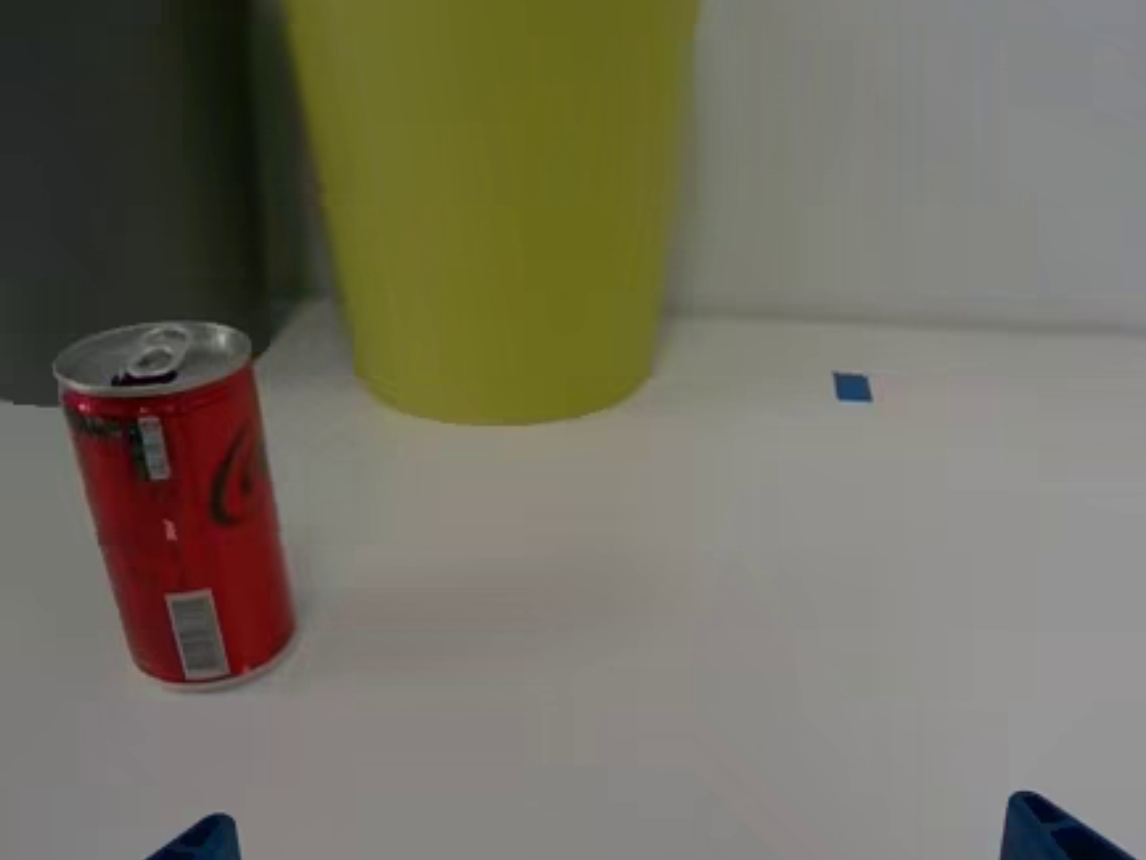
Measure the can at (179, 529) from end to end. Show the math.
Physical span: about 11.0 cm
Opposite edges: (146, 323), (205, 683)
Span in the image = sqrt((205 - 146)^2 + (683 - 323)^2) = 365 px
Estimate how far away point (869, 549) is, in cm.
41.4
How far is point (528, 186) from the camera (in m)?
0.440
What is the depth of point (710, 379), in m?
0.562
